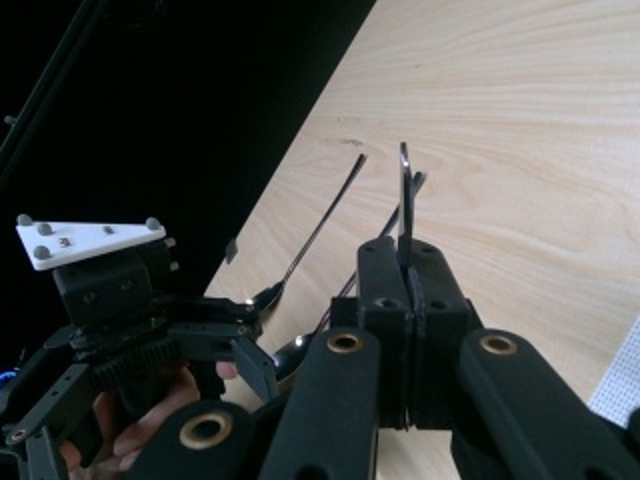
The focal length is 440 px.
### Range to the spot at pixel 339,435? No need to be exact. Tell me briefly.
5 cm, roughly.

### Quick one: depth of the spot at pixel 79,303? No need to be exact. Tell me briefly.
About 23 cm.

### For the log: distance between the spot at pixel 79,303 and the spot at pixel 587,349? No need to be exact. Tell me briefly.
23 cm or so.

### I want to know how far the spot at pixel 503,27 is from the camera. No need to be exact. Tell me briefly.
Maybe 29 cm.

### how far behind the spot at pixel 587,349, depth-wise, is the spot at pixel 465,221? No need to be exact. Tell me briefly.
It's 9 cm farther away.

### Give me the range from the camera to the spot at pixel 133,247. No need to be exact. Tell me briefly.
25 cm.

